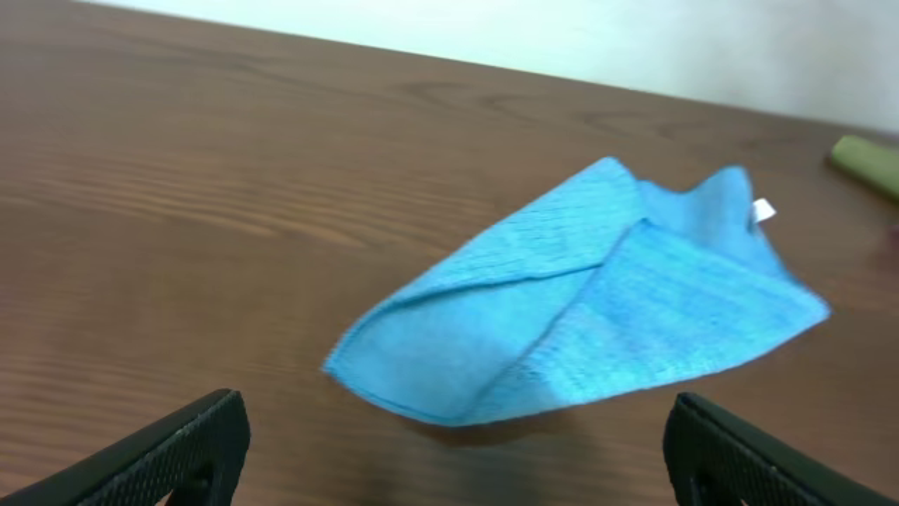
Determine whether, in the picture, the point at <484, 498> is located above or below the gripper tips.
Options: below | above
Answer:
below
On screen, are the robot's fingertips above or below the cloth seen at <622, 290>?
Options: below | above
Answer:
below
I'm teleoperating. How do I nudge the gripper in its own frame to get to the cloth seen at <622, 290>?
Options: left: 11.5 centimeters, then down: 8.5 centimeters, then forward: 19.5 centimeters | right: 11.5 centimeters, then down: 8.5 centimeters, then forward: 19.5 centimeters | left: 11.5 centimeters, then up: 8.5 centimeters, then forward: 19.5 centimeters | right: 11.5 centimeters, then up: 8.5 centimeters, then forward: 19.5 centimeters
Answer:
right: 11.5 centimeters, then down: 8.5 centimeters, then forward: 19.5 centimeters
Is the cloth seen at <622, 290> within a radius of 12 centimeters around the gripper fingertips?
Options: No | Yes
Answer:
No
